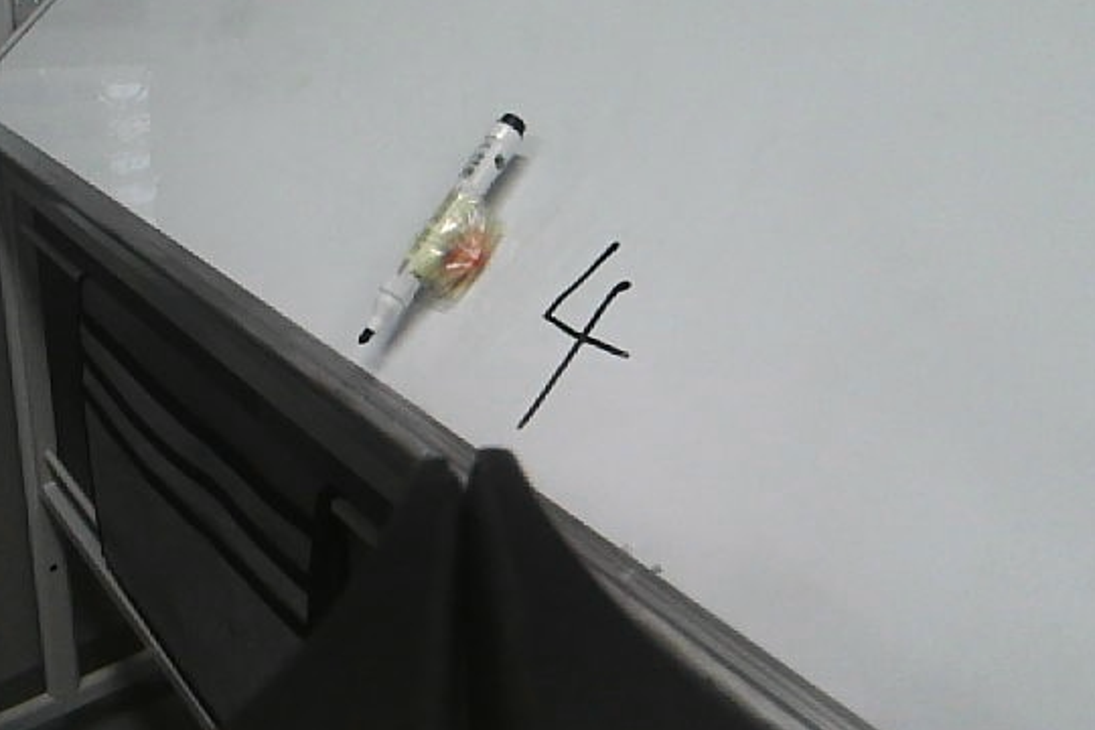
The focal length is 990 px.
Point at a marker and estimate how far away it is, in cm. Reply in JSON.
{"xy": [501, 144], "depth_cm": 46.4}
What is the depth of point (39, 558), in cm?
117.3
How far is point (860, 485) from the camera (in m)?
0.318
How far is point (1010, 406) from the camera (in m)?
0.307
